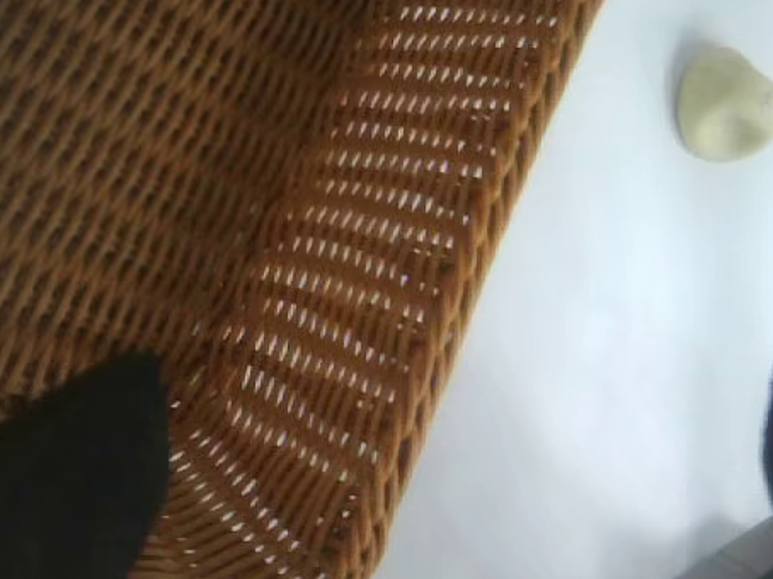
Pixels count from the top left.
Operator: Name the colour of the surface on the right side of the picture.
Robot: White
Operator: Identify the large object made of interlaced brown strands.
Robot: A woven wicker basket
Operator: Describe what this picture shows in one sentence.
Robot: A close view of the inside and rim of a brown woven basket on a white surface, with a pale rounded object lying outside it and dark shapes at the edges.
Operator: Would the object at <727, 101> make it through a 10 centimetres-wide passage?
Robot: Yes.
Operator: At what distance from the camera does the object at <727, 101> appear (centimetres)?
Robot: 43.5 centimetres.
